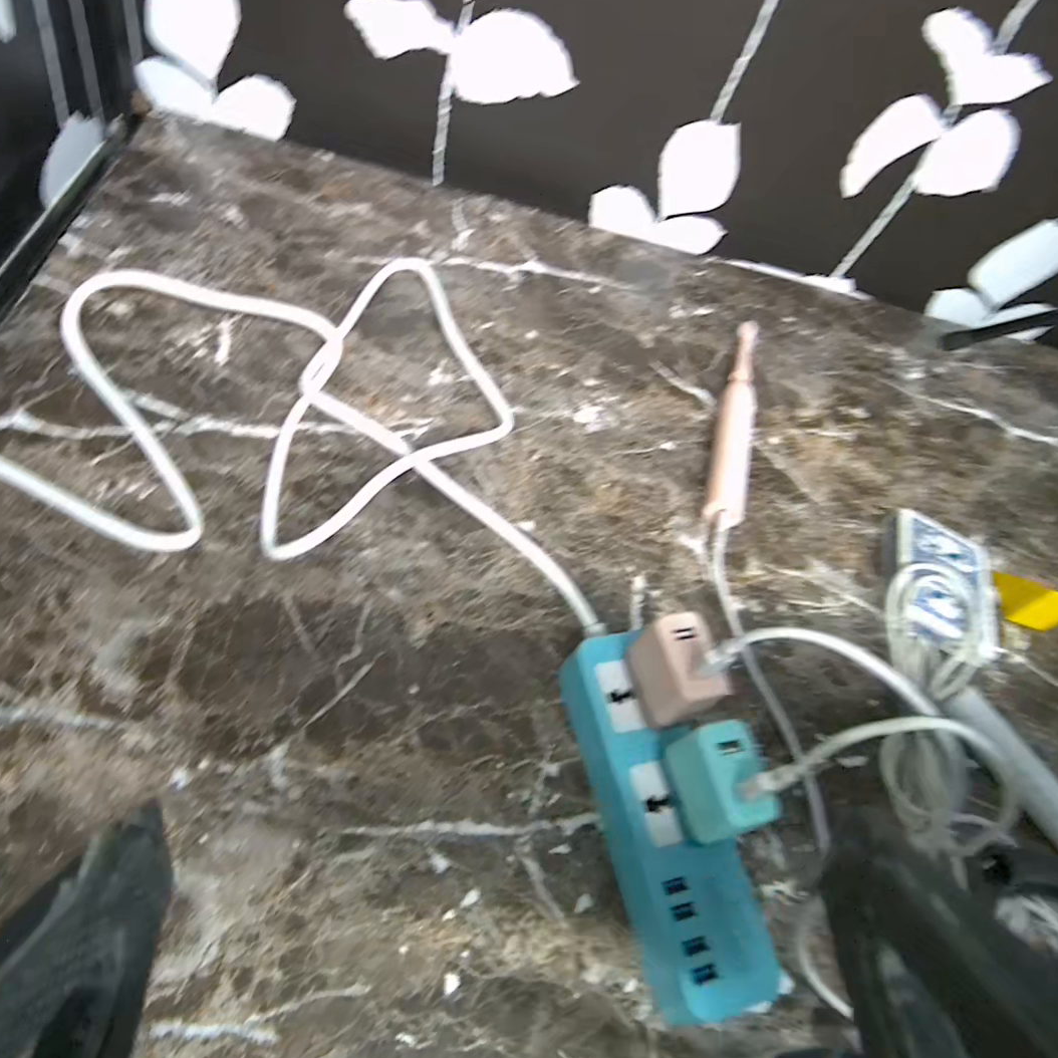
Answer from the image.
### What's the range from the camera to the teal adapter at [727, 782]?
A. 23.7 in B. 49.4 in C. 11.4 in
C

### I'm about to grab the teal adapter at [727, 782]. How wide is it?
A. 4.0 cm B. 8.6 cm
A

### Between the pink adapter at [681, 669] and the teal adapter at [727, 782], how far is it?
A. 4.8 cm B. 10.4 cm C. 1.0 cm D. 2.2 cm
A

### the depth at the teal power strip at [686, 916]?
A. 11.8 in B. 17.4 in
A

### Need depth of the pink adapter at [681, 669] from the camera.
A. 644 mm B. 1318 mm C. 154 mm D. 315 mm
D

